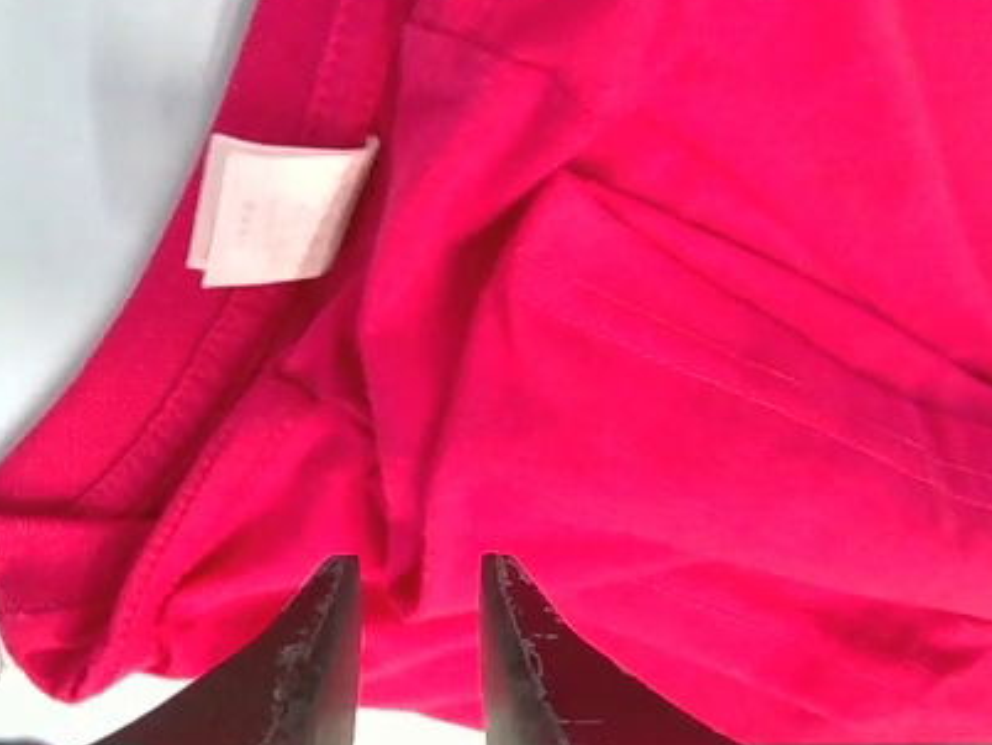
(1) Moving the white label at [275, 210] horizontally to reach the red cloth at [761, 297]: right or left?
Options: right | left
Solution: right
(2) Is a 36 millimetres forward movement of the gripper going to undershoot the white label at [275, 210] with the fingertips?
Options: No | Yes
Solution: Yes
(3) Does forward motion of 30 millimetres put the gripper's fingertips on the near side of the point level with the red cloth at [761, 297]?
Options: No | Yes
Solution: Yes
